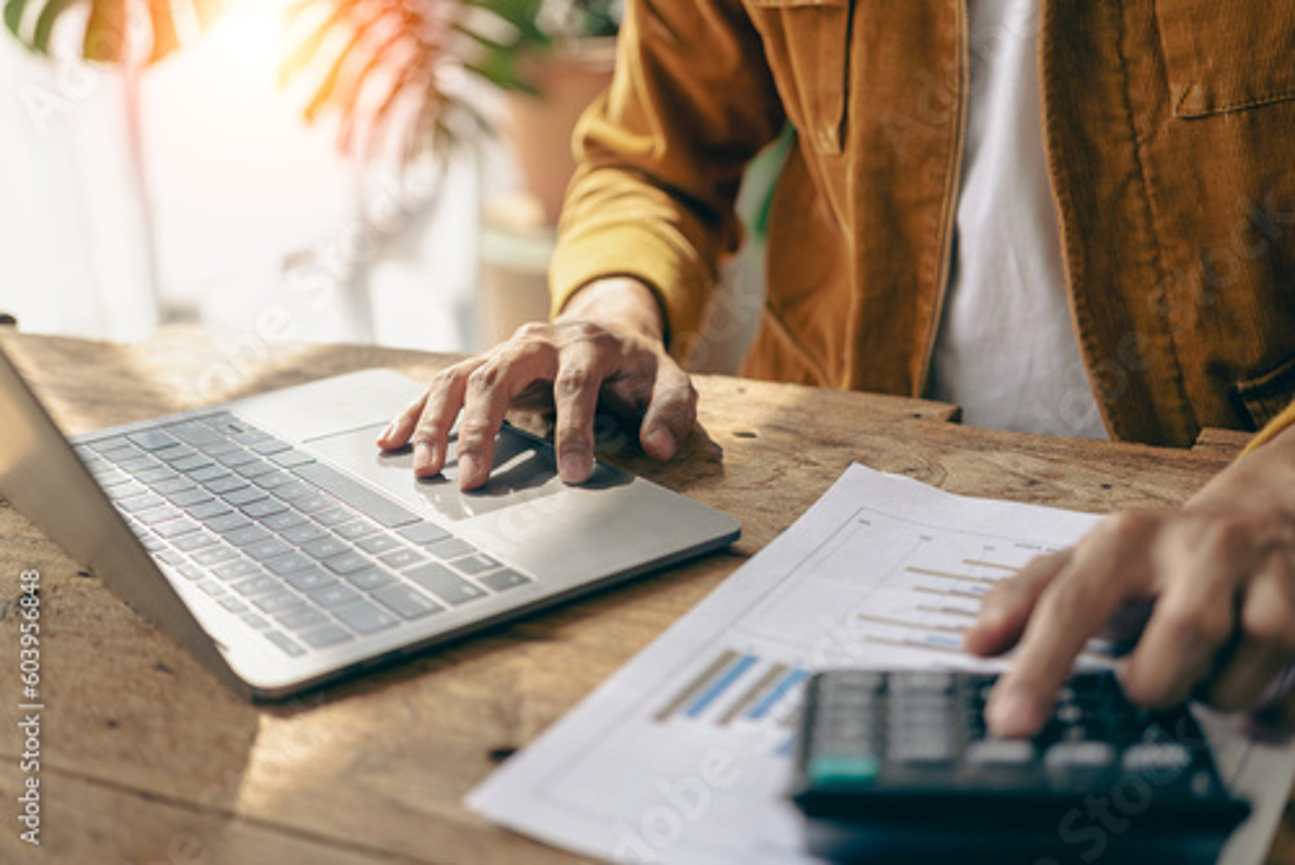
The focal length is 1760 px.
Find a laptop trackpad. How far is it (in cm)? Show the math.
Location: (444, 490)
Endpoints: (306, 446), (625, 483)
Size in the image = sqrt((625 - 306)**2 + (483 - 446)**2) = 321 px
Actual size ~ 15.0 cm
Depth = focal length * actual size / size in the image = 1760 * 15.0 / 321 = 82.2 cm
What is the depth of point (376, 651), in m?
0.673
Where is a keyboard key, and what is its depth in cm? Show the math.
Location: (358, 495)
Endpoints: (296, 467), (418, 521)
Size in the image = sqrt((418 - 296)**2 + (521 - 467)**2) = 133 px
Actual size ~ 6.0 cm
Depth = focal length * actual size / size in the image = 1760 * 6.0 / 133 = 79.4 cm
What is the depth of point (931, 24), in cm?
108.9
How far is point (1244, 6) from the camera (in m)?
0.971
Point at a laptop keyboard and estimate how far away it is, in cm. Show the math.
Location: (286, 532)
Endpoints: (78, 449), (524, 584)
Size in the image = sqrt((524 - 78)**2 + (584 - 449)**2) = 466 px
Actual size ~ 20.0 cm
Depth = focal length * actual size / size in the image = 1760 * 20.0 / 466 = 75.5 cm
